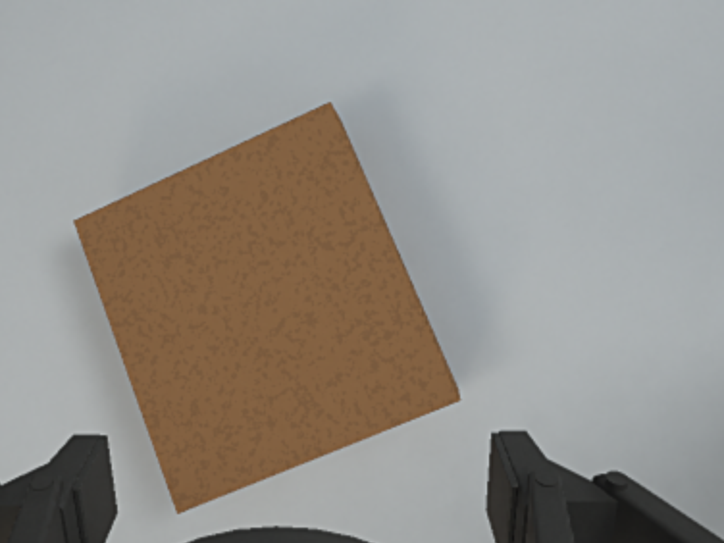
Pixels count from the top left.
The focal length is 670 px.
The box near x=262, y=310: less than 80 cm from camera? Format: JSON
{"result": true}

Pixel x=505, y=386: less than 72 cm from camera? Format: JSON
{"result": true}

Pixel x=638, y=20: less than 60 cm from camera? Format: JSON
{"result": true}

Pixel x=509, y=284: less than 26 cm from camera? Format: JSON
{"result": false}

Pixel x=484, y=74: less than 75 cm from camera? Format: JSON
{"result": true}

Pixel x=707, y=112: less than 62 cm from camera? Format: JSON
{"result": true}

